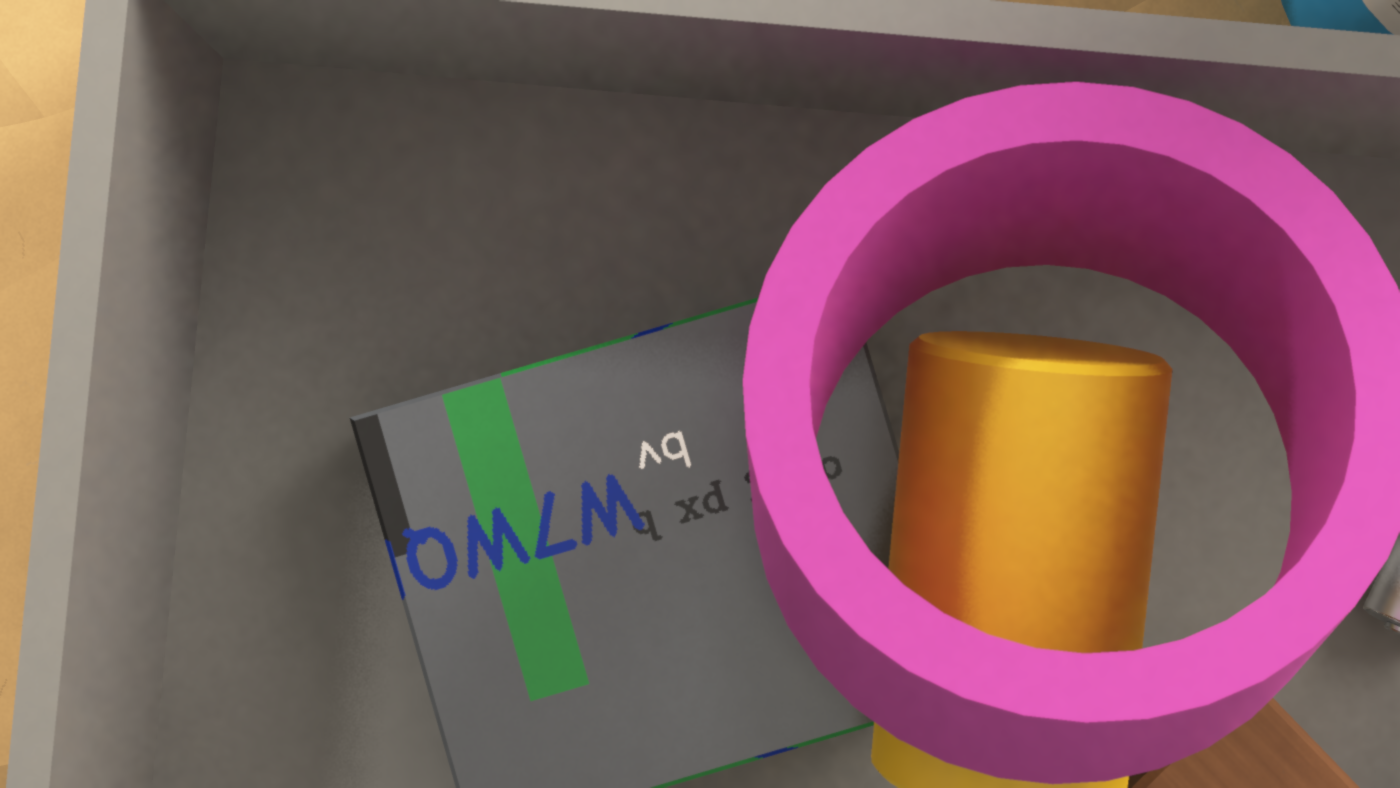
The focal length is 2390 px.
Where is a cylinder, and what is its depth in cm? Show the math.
Pixel: (1026, 502)
Opposite edges: (897, 476), (1157, 504)
Apparent span = √((1157 − 897)² + (504 − 476)²) = 262 px
Real span ≈ 4.1 cm
Distance from the camera = focal length × real span ÷ apparent span = 2390 × 4.1 ÷ 262 = 37.4 cm
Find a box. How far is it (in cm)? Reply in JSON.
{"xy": [611, 560], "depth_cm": 41.1}
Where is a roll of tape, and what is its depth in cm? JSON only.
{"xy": [1154, 229], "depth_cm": 37.0}
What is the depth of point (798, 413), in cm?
33.6
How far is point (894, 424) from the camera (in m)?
0.439
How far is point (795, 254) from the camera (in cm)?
34.3
